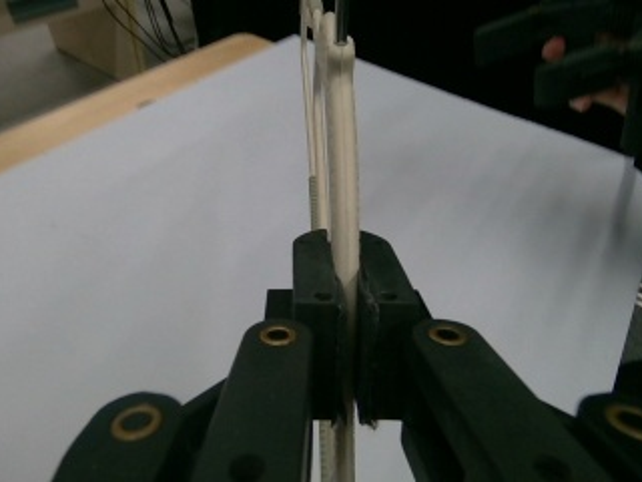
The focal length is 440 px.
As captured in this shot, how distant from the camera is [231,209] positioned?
375 mm

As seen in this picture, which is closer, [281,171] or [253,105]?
[281,171]

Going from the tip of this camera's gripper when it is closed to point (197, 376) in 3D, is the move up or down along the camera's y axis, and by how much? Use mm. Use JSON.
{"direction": "down", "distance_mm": 78}

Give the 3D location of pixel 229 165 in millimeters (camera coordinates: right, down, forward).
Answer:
(-89, -73, 418)

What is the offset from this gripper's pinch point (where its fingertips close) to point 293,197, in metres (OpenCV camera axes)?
(-0.027, -0.047, 0.281)

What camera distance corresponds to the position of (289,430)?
0.174ft

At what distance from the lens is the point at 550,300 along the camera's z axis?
0.339m

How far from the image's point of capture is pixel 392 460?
248 mm

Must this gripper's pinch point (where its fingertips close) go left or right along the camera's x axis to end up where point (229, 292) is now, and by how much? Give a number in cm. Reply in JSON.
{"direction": "left", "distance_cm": 6.9}

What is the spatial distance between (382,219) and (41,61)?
1961mm

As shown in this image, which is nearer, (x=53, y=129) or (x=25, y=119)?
(x=53, y=129)

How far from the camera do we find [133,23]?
1504 mm

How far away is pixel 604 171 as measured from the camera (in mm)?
463

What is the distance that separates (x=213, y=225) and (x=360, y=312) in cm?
29.0

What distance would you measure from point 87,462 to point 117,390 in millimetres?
237

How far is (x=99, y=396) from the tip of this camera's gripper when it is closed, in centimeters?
21.2

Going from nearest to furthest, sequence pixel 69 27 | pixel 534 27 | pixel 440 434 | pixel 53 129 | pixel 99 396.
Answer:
1. pixel 440 434
2. pixel 99 396
3. pixel 534 27
4. pixel 53 129
5. pixel 69 27

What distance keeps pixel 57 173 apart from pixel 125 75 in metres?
1.491

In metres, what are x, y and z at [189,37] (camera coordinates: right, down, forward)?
(-0.570, -0.882, 1.843)

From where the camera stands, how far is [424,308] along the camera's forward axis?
0.277ft

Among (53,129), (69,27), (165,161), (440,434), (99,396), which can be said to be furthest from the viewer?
(69,27)

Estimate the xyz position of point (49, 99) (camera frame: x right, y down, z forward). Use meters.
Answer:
(-1.012, -0.527, 1.547)

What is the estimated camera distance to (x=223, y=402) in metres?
0.057

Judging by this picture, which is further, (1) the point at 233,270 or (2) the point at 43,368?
(1) the point at 233,270

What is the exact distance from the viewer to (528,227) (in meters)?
0.393

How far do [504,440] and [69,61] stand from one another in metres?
2.158

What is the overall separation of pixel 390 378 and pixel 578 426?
31mm
